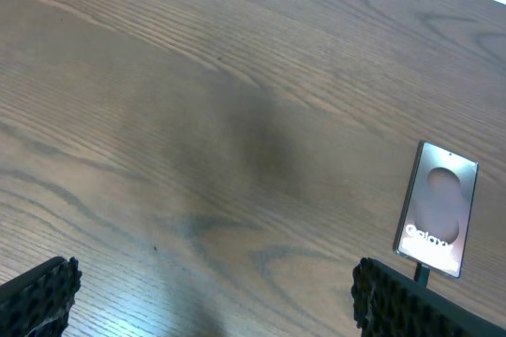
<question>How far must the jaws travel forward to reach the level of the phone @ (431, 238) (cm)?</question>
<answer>The phone @ (431, 238): 22.7 cm.</answer>
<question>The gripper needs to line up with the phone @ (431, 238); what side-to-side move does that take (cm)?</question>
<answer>26.6 cm to the right, approximately.</answer>
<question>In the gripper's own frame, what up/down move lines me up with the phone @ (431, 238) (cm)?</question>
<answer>Go 16.9 cm down.</answer>
